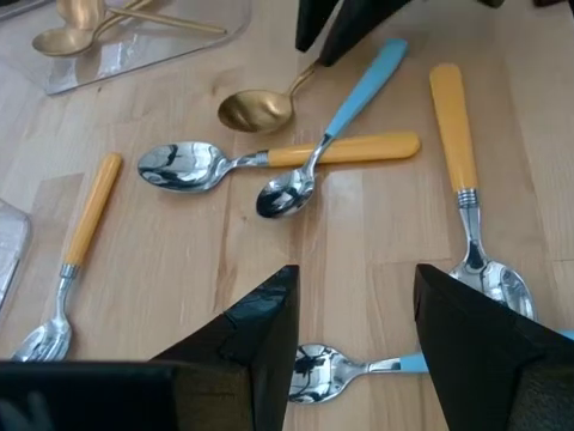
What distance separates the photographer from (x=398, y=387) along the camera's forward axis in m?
0.182

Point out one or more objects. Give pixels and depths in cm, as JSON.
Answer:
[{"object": "blue-handled spoon", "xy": [328, 358], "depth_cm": 19.6}]

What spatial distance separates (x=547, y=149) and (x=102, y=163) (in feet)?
1.045

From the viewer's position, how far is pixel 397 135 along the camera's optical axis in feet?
0.769

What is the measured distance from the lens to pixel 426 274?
96 millimetres

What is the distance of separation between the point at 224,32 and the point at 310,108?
0.130 meters

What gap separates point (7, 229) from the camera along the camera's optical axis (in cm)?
32.9

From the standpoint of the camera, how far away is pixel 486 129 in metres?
0.222

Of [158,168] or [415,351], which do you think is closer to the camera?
[415,351]

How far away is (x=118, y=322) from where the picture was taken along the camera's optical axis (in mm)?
260

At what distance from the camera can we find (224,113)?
0.925 feet

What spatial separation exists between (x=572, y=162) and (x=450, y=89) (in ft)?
0.267

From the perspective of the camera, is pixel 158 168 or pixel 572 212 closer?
pixel 572 212

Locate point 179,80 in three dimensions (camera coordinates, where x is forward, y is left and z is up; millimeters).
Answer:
(345, 92, 117)

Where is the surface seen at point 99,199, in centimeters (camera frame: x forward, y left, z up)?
(30.8, 14.3, 1.2)

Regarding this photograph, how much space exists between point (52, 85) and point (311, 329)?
1.249 feet

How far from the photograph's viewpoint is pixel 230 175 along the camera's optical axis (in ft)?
0.914

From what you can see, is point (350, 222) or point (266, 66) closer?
point (350, 222)
